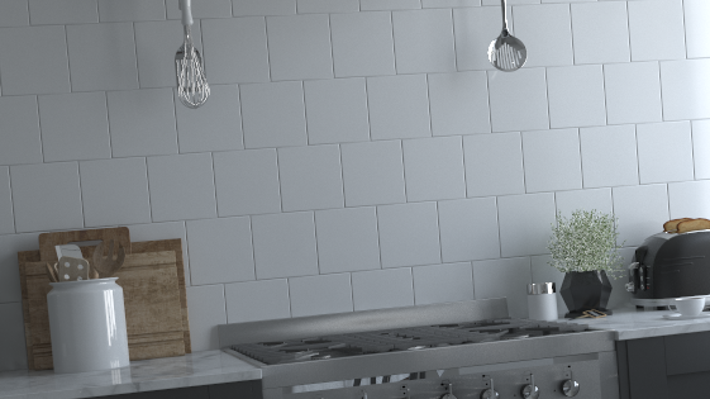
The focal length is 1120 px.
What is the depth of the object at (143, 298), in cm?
273.1
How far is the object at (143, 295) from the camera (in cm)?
278.6
